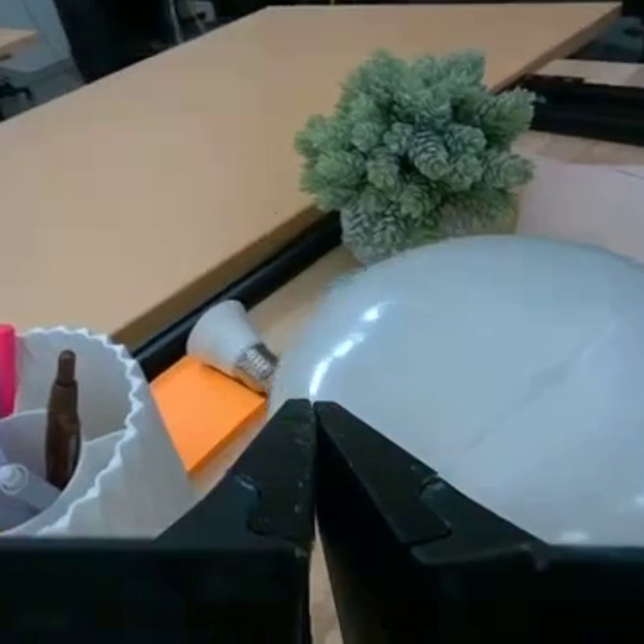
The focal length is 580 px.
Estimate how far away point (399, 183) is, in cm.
34.3
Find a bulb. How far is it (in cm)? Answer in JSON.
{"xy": [224, 342], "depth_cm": 35.6}
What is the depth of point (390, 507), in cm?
6.5
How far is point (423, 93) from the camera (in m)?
0.339
